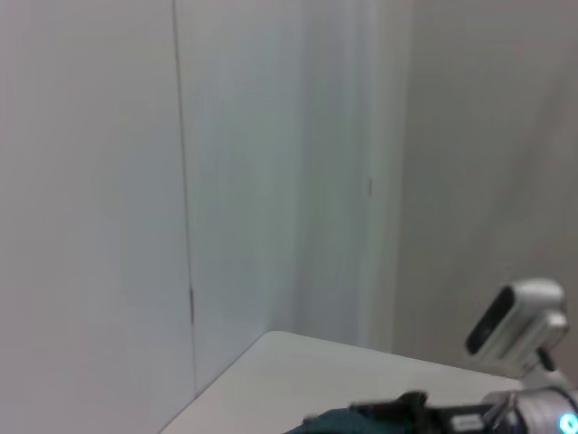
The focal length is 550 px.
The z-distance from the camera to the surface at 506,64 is 147.1 cm.
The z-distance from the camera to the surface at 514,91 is 148.4 cm.
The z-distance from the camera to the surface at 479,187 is 156.4 cm.
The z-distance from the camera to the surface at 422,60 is 151.4 cm.
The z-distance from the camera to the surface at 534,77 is 146.5 cm.
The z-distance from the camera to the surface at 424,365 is 79.3 cm.
